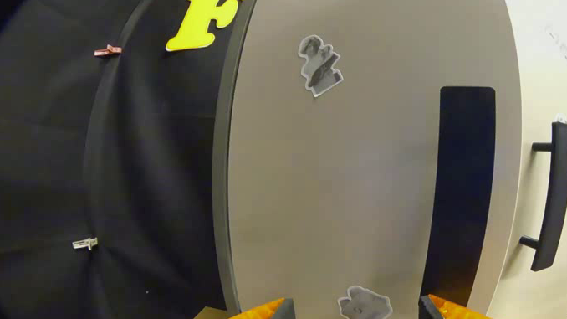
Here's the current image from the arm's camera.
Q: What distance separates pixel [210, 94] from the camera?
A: 79.1 cm.
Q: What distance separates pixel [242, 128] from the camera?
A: 23.9 cm.
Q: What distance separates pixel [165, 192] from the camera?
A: 79.6 cm.
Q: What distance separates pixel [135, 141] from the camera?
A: 79.6 cm.
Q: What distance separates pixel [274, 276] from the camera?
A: 23.1 cm.
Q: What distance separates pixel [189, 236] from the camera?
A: 79.3 cm.
